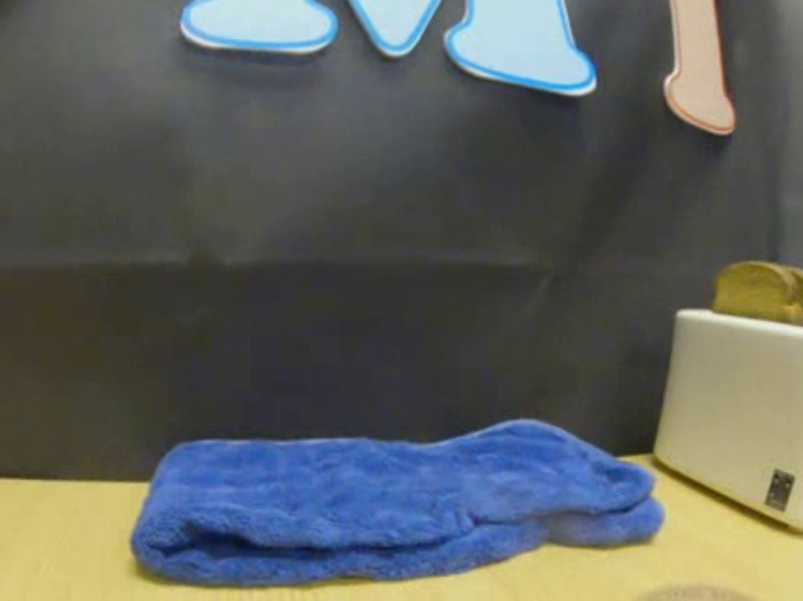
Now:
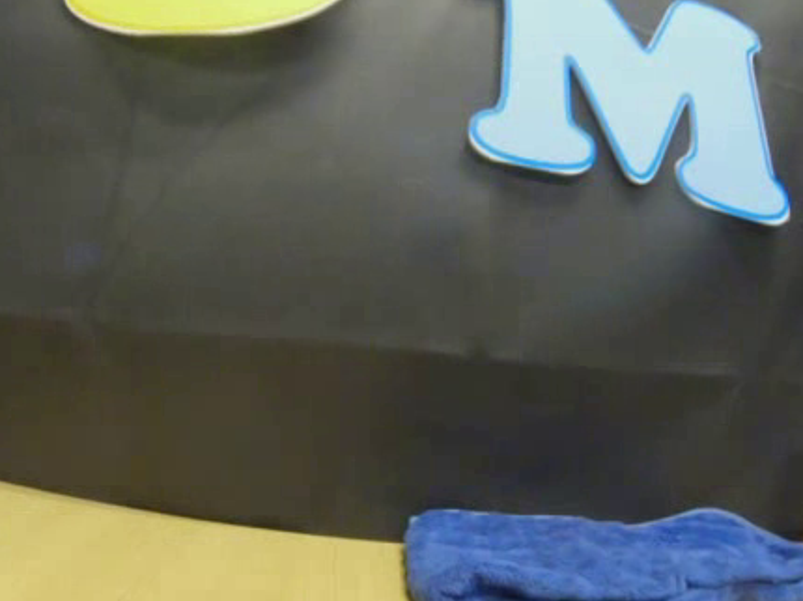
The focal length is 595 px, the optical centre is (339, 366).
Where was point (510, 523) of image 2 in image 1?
[272, 452]
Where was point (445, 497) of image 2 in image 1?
[209, 427]
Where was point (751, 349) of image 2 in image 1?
[557, 237]
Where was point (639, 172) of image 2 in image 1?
[395, 44]
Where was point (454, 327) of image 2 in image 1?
[174, 237]
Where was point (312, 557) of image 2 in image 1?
[51, 507]
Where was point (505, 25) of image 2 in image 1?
out of view
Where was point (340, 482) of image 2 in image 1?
[78, 423]
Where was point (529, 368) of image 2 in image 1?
[269, 275]
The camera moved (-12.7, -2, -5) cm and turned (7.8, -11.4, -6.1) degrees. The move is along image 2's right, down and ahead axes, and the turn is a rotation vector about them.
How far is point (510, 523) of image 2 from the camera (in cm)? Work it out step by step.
In image 1: (272, 452)
Lens distortion: too large to triangulate
Depth ≈ 50.7 cm
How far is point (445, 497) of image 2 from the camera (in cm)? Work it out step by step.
In image 1: (209, 427)
Lens distortion: too large to triangulate
Depth ≈ 52.4 cm
